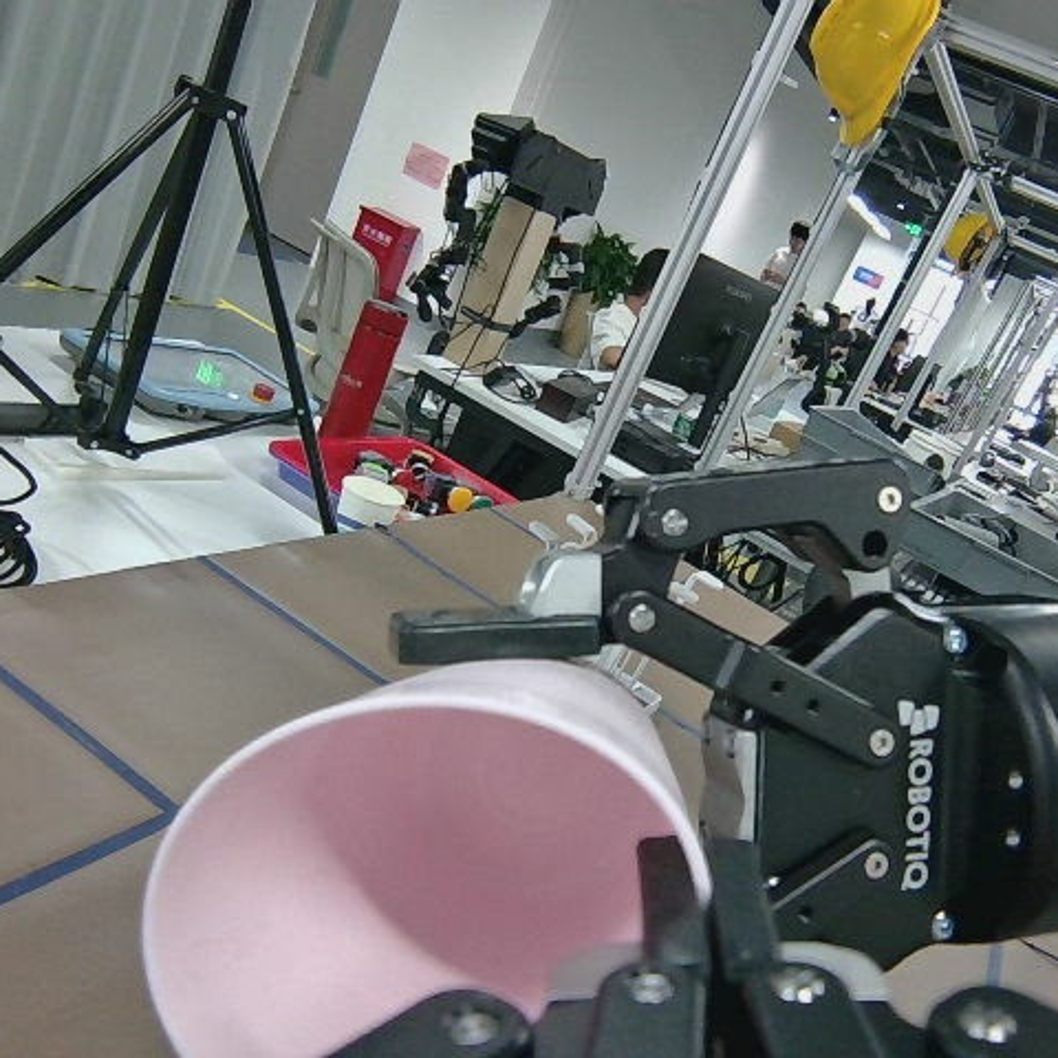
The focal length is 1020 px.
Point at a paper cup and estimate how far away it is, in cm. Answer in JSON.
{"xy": [430, 836], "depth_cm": 20.8}
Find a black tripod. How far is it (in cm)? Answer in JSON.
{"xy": [95, 419], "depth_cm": 113.3}
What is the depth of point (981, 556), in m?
2.084
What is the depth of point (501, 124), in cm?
211.4
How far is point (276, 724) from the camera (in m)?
0.707
